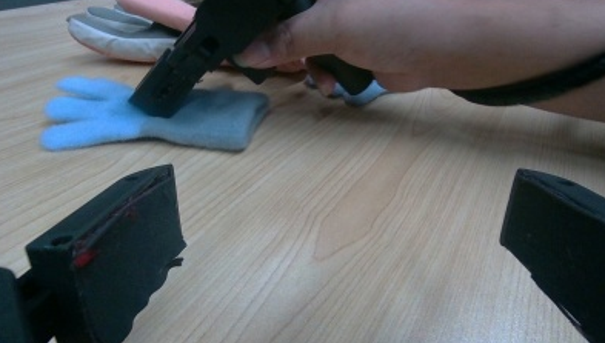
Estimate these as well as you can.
The z-distance from the camera to point x=547, y=113 is 277 mm.
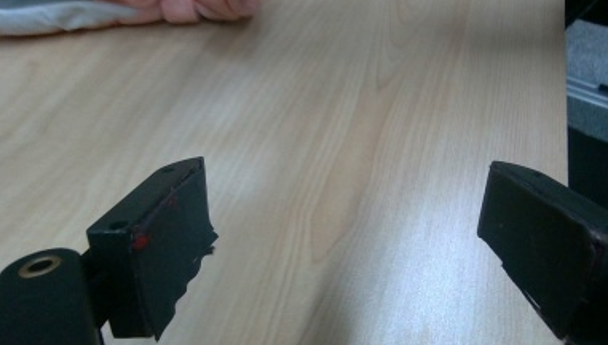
The z-distance from the camera to point x=147, y=117 is 217 mm.
